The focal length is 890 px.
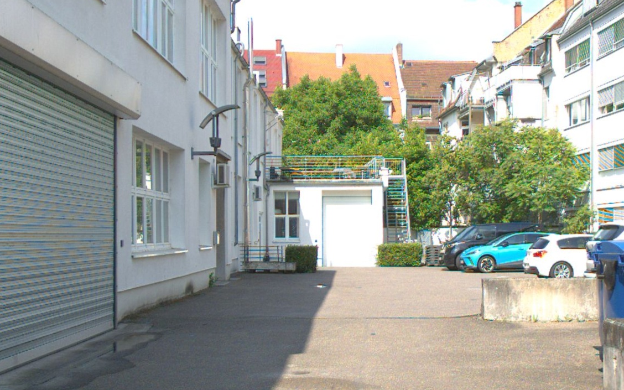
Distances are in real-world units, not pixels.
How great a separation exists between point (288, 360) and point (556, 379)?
3.50 metres

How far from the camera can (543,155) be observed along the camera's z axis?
4914cm

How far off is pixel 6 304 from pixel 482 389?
17.0ft

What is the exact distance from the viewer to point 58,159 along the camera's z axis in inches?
457

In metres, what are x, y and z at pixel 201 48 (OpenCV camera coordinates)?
(-2.72, -3.43, 22.28)

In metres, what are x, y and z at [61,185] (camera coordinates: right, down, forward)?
(-3.26, -0.11, 11.77)

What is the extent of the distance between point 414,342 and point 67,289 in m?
4.69

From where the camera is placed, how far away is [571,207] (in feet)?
173

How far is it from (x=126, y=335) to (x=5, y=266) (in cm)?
394

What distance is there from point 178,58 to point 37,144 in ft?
33.4

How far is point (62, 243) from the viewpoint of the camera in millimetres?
11656

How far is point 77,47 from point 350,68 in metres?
67.7

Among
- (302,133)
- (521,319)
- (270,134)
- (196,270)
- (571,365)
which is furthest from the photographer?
(302,133)

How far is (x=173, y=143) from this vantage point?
19.0m

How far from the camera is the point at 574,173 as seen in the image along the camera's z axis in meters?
48.7

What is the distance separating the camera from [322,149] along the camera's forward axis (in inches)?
2779

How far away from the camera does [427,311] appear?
15.8 meters

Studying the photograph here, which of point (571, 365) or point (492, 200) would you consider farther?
point (492, 200)

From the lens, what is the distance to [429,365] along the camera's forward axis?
10.1m

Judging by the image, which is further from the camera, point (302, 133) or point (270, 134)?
point (302, 133)

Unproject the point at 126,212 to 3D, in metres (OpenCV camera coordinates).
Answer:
(-3.07, 0.27, 14.98)

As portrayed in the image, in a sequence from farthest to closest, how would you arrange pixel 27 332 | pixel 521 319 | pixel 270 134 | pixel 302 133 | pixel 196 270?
pixel 302 133, pixel 270 134, pixel 196 270, pixel 521 319, pixel 27 332

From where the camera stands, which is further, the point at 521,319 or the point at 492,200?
the point at 492,200
